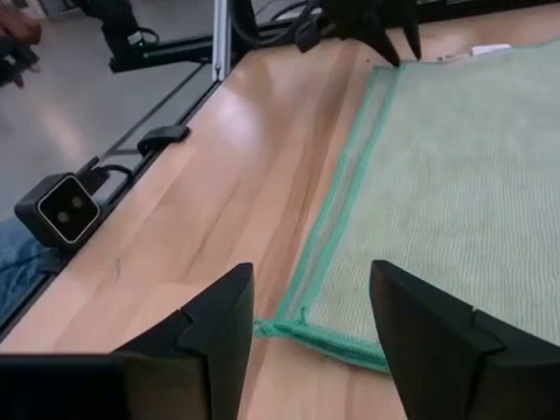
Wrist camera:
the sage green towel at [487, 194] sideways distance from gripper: right by 12.9 cm
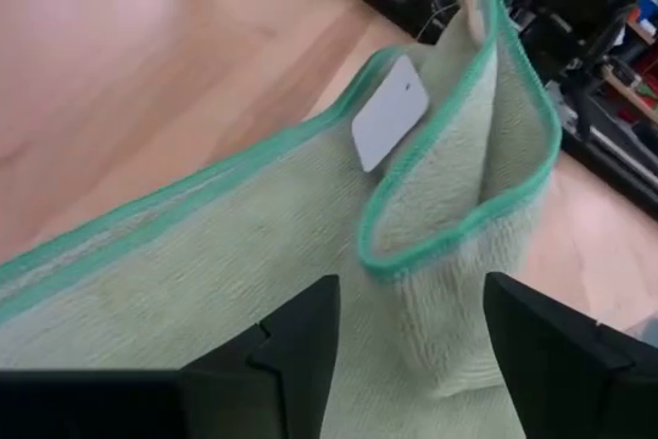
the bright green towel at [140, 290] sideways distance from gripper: left by 8.7 cm
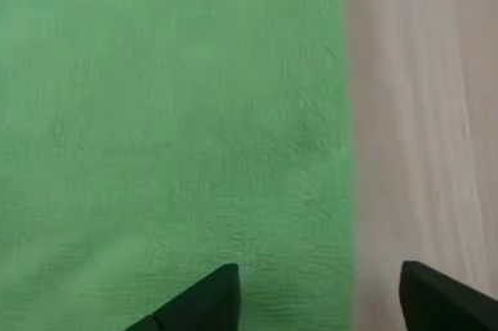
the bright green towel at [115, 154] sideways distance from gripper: left by 6.5 cm
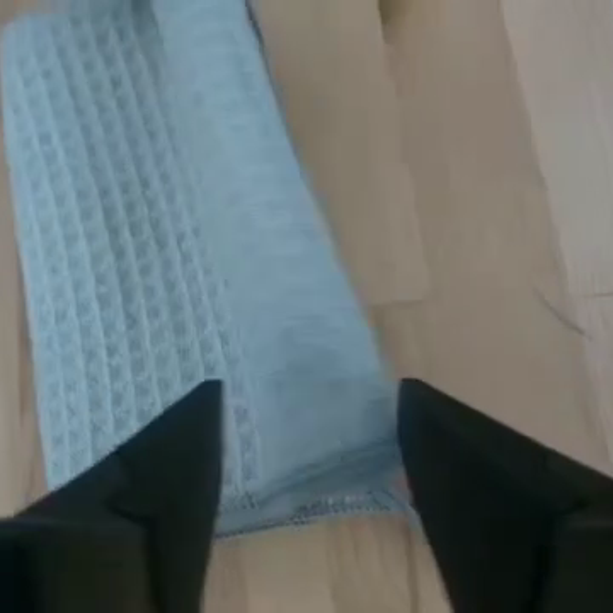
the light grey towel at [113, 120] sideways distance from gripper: left by 6.3 cm
